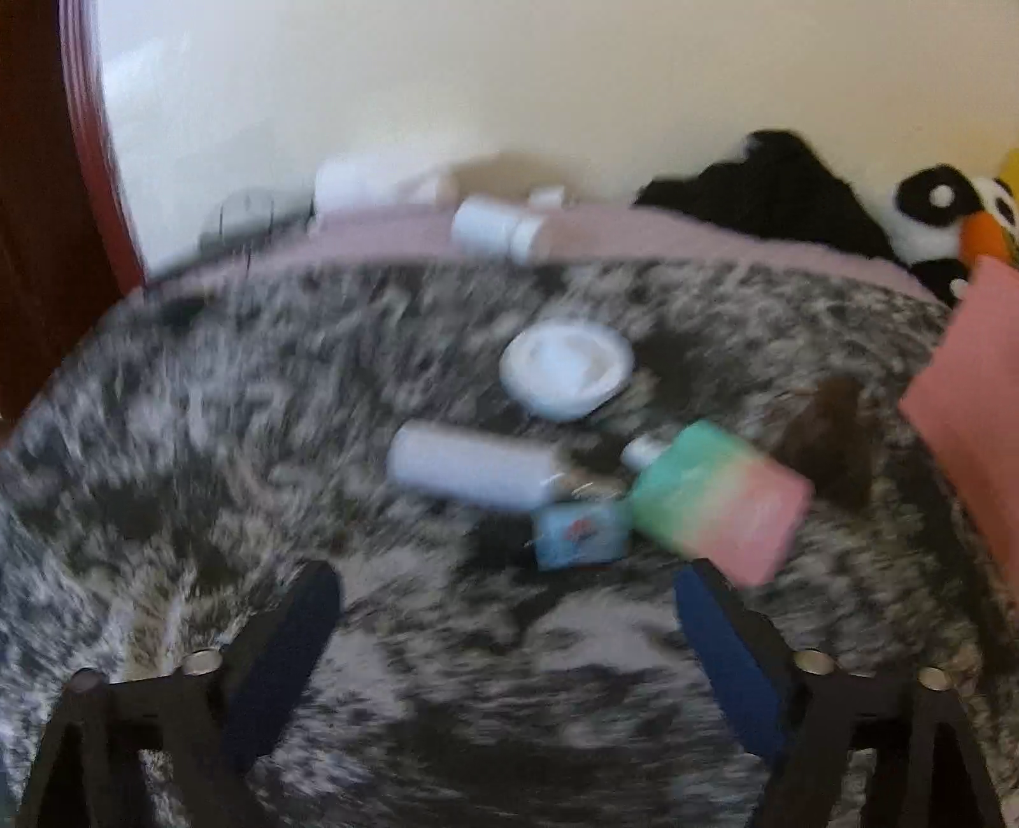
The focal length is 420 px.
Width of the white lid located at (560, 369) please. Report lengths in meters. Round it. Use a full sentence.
The white lid located at (560, 369) measures 0.07 m across.

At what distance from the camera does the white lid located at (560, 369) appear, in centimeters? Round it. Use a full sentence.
Seen from the camera, the white lid located at (560, 369) lies at a depth of 21 cm.

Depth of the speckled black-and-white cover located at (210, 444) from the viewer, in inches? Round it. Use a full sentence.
The speckled black-and-white cover located at (210, 444) lies at roughly 9 in from the camera.

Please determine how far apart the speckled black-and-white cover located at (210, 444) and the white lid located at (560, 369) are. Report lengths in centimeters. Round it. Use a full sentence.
The white lid located at (560, 369) lies at a distance from the speckled black-and-white cover located at (210, 444) of about 22 cm.

